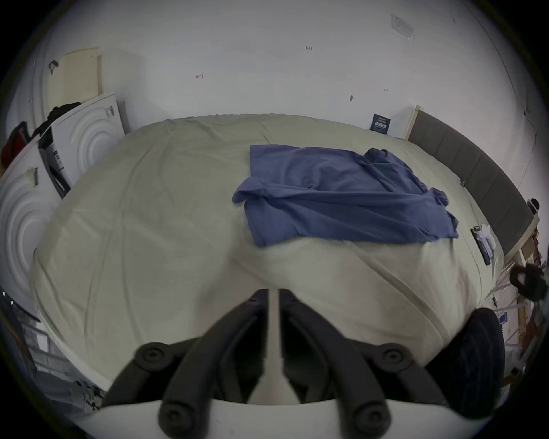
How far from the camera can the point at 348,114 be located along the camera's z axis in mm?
893

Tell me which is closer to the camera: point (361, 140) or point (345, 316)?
point (345, 316)

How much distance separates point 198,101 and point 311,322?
3.770 feet

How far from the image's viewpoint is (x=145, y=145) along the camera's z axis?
450mm

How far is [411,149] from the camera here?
71.3 centimetres

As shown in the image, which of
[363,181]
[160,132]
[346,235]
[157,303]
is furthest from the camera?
[160,132]

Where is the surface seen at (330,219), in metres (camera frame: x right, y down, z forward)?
(0.087, -0.002, 0.247)

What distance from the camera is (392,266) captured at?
21.0 centimetres

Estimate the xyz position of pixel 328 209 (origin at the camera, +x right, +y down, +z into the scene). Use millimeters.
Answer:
(90, -17, 263)

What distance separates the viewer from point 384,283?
192 mm

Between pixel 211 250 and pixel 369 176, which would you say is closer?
pixel 211 250

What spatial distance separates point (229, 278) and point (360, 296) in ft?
0.565

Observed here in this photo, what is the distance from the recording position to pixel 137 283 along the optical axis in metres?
0.162

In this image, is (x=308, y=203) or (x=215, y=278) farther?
(x=308, y=203)

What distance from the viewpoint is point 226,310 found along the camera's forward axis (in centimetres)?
16.2

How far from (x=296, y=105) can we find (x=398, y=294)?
1063 mm

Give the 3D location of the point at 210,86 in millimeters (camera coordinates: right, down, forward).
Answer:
(-379, -797, 701)

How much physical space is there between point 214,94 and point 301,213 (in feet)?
3.231

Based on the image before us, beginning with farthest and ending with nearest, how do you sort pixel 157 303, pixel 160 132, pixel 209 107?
pixel 209 107 > pixel 160 132 > pixel 157 303

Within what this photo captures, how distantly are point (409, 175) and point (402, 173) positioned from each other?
0.147ft

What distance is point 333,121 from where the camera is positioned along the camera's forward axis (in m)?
0.853

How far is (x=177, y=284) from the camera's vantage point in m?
0.173

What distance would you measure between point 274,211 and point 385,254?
0.195 meters
